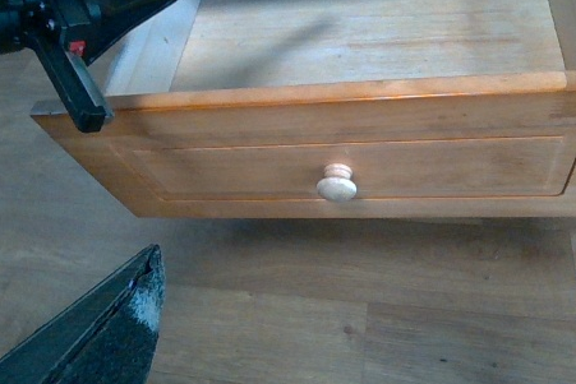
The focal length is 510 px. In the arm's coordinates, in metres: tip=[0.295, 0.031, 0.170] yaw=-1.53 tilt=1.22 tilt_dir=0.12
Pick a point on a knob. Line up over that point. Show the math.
Knob: pixel (337, 184)
Going straight down, the gripper lands: below the picture
Gap right in the picture ≈ -0.031 m
Gap up in the picture ≈ 0.132 m
Picture right, in the arm's axes = (cos(yaw), sin(yaw)) = (cos(-1.53), sin(-1.53)) = (0.041, -0.999)
Picture up, in the arm's axes = (-sin(yaw), cos(yaw)) = (0.999, 0.041)
Move = gap right · picture right + gap up · picture up = -0.031 · (0.041, -0.999) + 0.132 · (0.999, 0.041) = (0.131, 0.036) m
New position = tip + move = (0.295, 0.031) + (0.131, 0.036) = (0.426, 0.067) m
Distance to move = √(0.131² + 0.036²) = 0.136 m
Lined up to begin with (within 0.02 m)? 0.136 ≥ 0.02, so no
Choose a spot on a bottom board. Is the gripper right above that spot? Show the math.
Bottom board: pixel (383, 9)
Going straight down, the gripper lands: below the picture
Gap right in the picture ≈ 0.009 m
Gap up in the picture ≈ 0.345 m
Picture right, in the arm's axes = (cos(yaw), sin(yaw)) = (cos(-1.53), sin(-1.53)) = (0.041, -0.999)
Picture up, in the arm's axes = (-sin(yaw), cos(yaw)) = (0.999, 0.041)
Move = gap right · picture right + gap up · picture up = 0.009 · (0.041, -0.999) + 0.345 · (0.999, 0.041) = (0.345, 0.005) m
New position = tip + move = (0.295, 0.031) + (0.345, 0.005) = (0.640, 0.036) m
Distance to move = √(0.345² + 0.005²) = 0.345 m
Lined up (within 0.02 m)? 0.345 ≥ 0.02, so no
